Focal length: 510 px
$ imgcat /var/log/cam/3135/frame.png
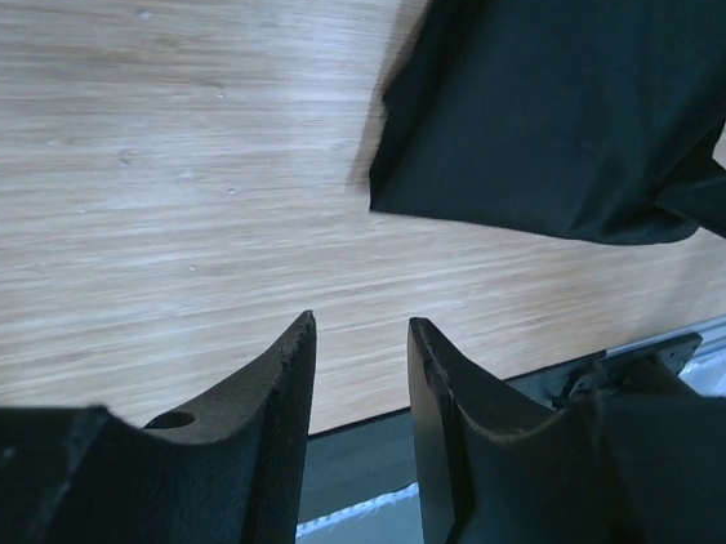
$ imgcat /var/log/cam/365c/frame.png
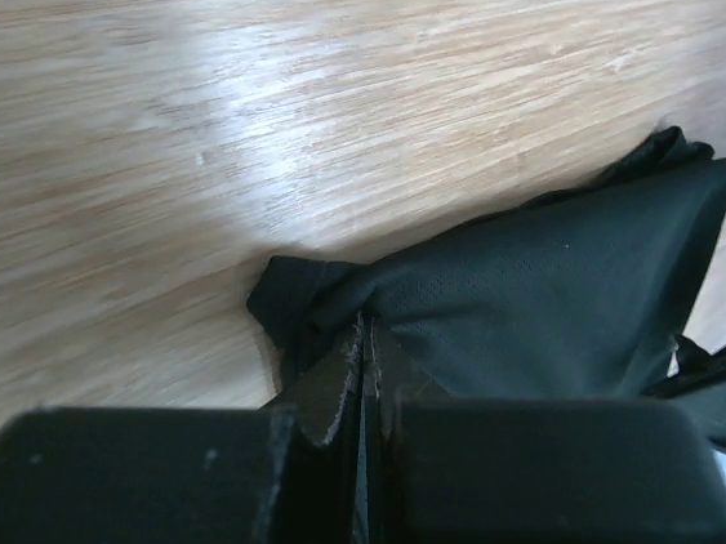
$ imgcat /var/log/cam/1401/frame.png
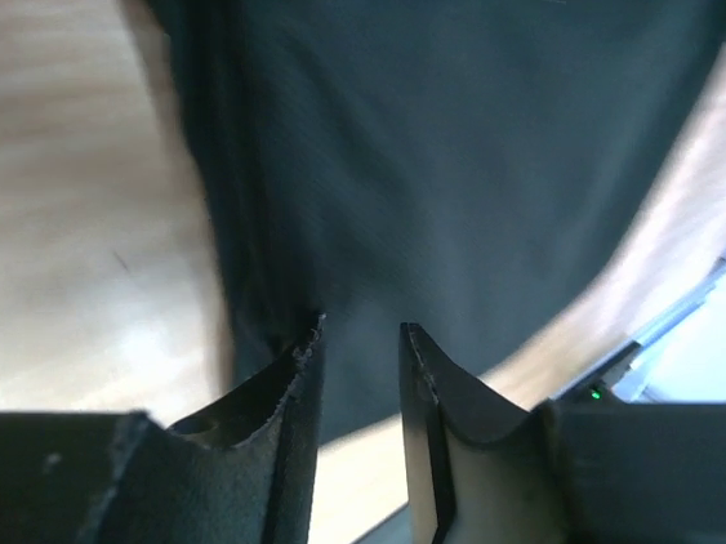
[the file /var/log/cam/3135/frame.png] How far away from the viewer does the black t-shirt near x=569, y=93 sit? It's 10.6 in away.
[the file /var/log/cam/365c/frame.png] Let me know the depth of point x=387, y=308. Estimated at 5.9 in.
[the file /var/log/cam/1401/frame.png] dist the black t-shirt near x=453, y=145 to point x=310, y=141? Roughly 2.1 in in a straight line.
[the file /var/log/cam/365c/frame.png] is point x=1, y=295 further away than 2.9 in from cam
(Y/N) Y
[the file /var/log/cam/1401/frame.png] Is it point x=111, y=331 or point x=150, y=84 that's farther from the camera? point x=111, y=331
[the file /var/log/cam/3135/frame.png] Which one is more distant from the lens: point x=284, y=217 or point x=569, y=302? Point x=569, y=302 lies farther out.
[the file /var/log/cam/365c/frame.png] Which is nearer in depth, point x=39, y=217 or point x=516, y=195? Point x=39, y=217 is nearer.
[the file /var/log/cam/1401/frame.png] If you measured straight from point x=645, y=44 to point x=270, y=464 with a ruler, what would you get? approx 8.5 in
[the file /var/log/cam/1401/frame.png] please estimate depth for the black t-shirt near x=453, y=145 It's 6.4 in away.
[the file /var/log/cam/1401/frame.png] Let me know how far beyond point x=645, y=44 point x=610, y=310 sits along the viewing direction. My estimate is 9.5 in.
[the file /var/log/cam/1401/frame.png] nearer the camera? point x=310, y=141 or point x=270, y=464 Should be point x=270, y=464.
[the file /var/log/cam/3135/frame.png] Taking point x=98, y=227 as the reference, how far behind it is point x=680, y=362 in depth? Just about 13.8 in.
